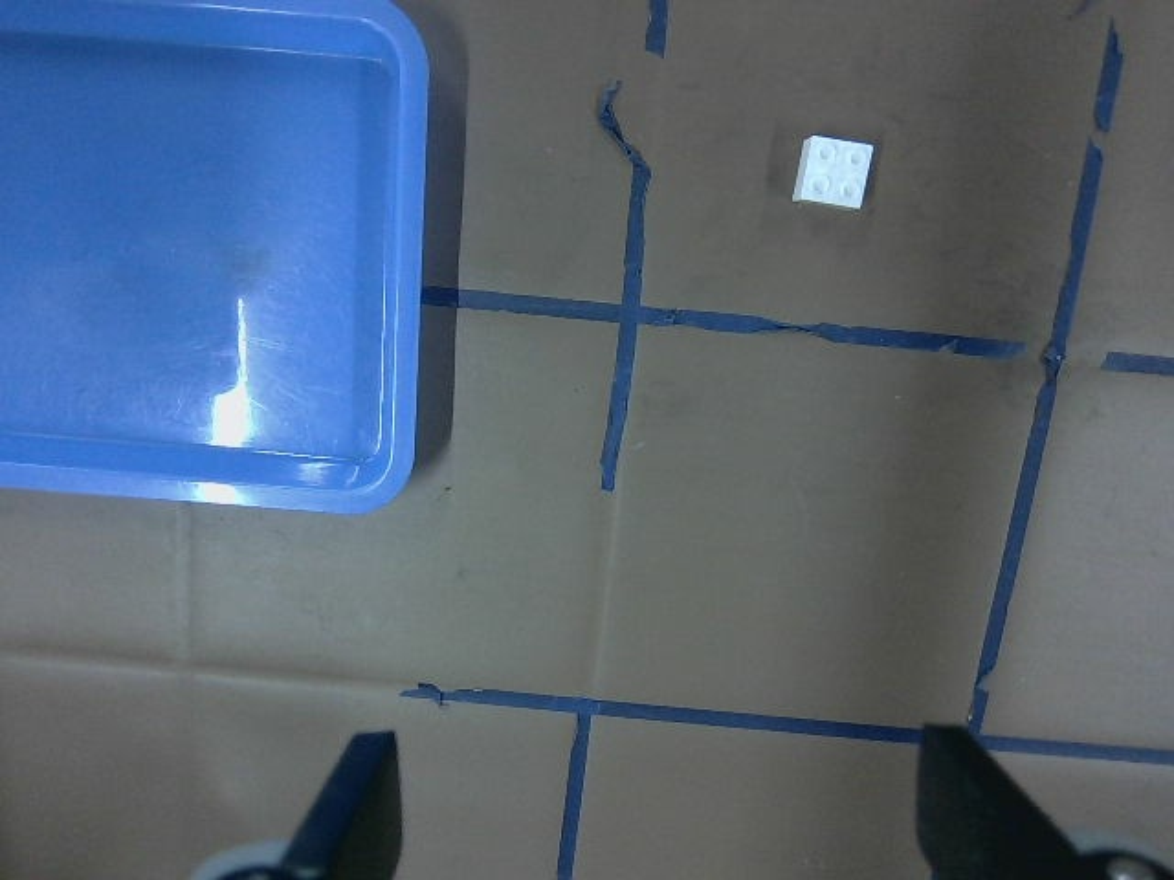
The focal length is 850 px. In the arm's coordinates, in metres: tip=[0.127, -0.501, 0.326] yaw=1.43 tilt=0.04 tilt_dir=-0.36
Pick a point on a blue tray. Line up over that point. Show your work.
Blue tray: pixel (213, 164)
Where the gripper would land: (617, 453)
Offset right in the picture ≈ -0.215 m
Offset up in the picture ≈ 0.164 m
Picture right, in the arm's axes = (cos(yaw), sin(yaw)) = (cos(1.43), sin(1.43)) = (0.140, 0.990)
Picture up, in the arm's axes = (-sin(yaw), cos(yaw)) = (-0.990, 0.140)
Move = offset right * picture right + offset up * picture up = -0.215 * (0.140, 0.990) + 0.164 * (-0.990, 0.140) = (-0.192, -0.190) m
Target = tip + move = (0.127, -0.501) + (-0.192, -0.190) = (-0.065, -0.691) m
Distance to move = sqrt((-0.192)^2 + (-0.190)^2) = 0.270 m
Already lined up (within 0.02 m)? 0.270 >= 0.02, so no
